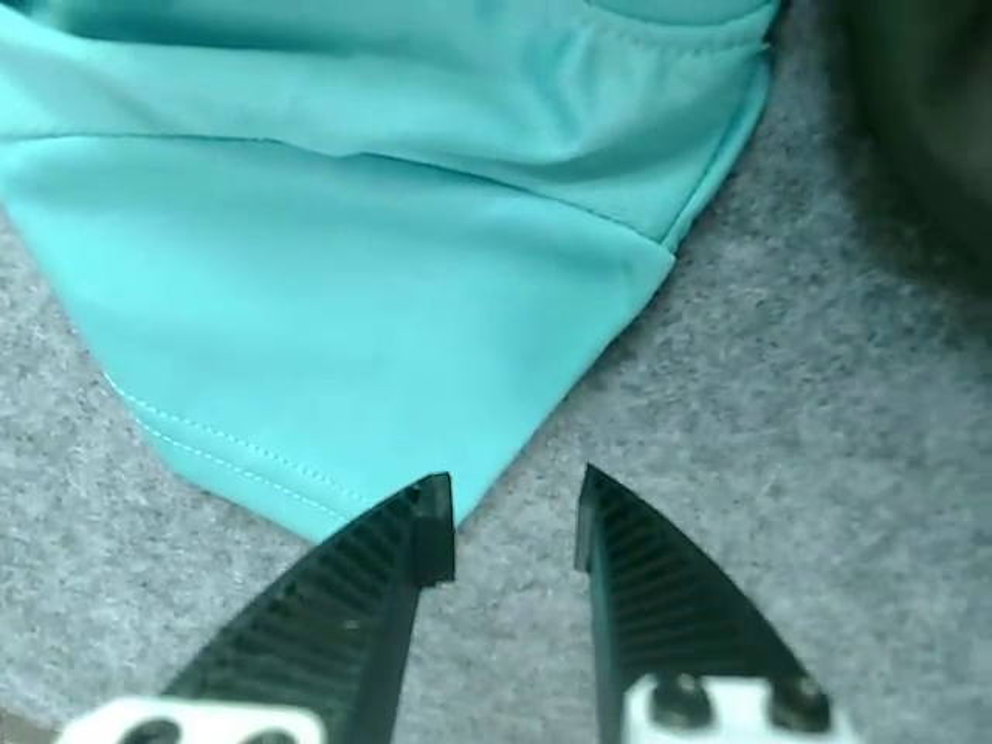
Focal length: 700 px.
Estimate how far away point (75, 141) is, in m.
0.13
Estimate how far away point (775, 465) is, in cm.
15.6
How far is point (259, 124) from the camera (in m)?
0.13
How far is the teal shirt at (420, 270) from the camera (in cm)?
14.3
